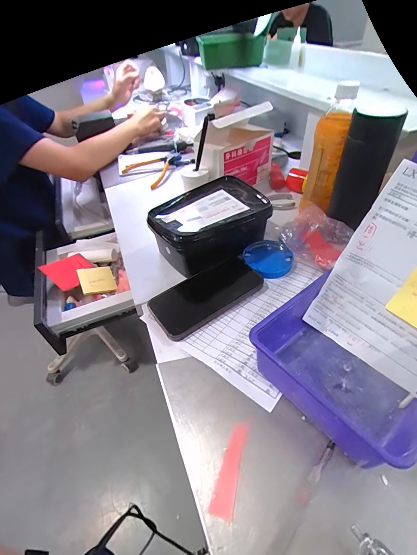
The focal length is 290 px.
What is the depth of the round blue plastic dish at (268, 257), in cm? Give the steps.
Edges: (242, 258), (294, 259)
Real size ≈ 8.2 cm
Apparent size = √((294 − 242)² + (259 − 258)²) = 52 px
Distance = focal length × real size / apparent size = 290 × 8.2 / 52 = 45.7 cm
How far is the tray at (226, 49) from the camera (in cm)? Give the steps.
Edges: (199, 51), (264, 47)
Real size ≈ 17.8 cm
Apparent size = √((264 − 199)² + (51 − 47)²) = 65 px
Distance = focal length × real size / apparent size = 290 × 17.8 / 65 = 79.4 cm
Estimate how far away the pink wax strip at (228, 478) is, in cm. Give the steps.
Edges: (240, 422), (222, 520)
Real size ≈ 9.2 cm
Apparent size = √((240 − 222)² + (520 − 422)²) = 100 px
Distance = focal length × real size / apparent size = 290 × 9.2 / 100 = 26.7 cm
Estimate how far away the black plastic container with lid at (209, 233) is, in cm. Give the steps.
Edges: (158, 250), (269, 201)
Real size ≈ 20.2 cm
Apparent size = √((269 − 158)² + (250 − 201)²) = 121 px
Distance = focal length × real size / apparent size = 290 × 20.2 / 121 = 48.4 cm
